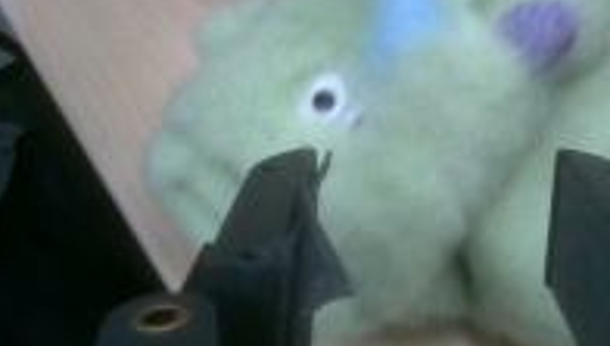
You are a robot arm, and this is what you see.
So how much further back is the surface at <42, 4> than the surface at <409, 341>, then?
7.7 cm
Could you estimate how far the toy seen at <446, 95> is from the camera?
12.1 cm
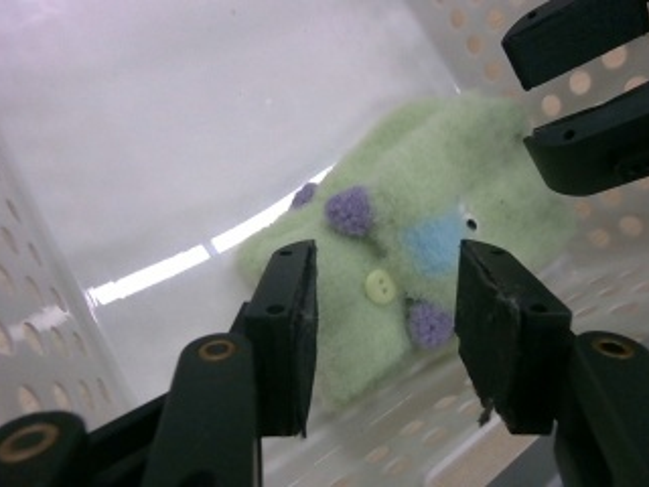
Could you estimate how far the surface at <526, 254> is from the camera?
14.9 cm
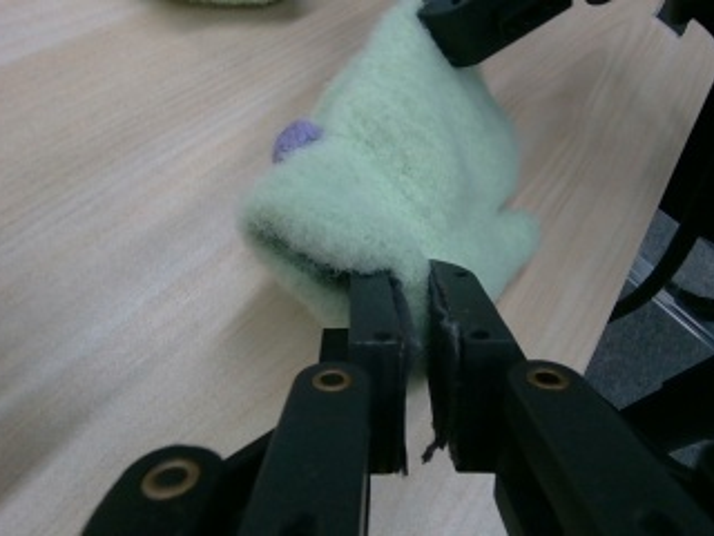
Could you estimate how far the fleece seen at <400, 168> is from the camera?
11.8 cm
